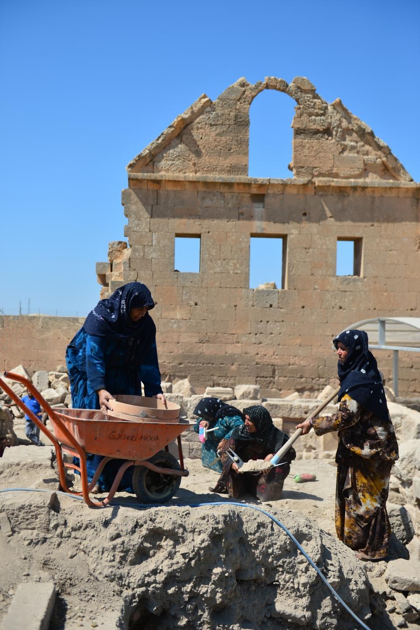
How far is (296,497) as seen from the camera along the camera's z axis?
612 cm

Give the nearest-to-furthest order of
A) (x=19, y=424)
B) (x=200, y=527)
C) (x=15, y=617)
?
(x=15, y=617)
(x=200, y=527)
(x=19, y=424)

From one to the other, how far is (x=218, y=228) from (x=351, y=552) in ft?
27.7

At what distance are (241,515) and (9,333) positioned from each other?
34.7 feet

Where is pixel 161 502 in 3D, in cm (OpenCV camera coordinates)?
(-32, 122, 408)

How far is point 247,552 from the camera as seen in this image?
12.2 ft

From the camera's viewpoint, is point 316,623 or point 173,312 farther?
point 173,312

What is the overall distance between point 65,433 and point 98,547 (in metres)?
0.66

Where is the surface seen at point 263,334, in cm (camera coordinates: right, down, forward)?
(102, 37, 1198)

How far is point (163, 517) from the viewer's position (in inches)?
141

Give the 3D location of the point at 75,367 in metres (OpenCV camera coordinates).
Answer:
(-0.99, 0.39, 4.61)

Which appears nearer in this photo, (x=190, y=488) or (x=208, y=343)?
(x=190, y=488)

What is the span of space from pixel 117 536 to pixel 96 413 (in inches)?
38.3

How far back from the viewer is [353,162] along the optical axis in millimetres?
12164

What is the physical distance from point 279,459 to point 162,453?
2.08m

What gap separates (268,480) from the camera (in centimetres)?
588

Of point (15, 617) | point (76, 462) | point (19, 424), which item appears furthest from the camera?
point (19, 424)

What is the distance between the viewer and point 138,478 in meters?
4.00

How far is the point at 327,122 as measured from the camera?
39.7 ft

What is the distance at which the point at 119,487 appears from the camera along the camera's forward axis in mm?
4270

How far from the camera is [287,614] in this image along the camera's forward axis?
3.68m

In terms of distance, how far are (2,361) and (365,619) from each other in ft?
35.8

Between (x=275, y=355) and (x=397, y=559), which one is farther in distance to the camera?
(x=275, y=355)
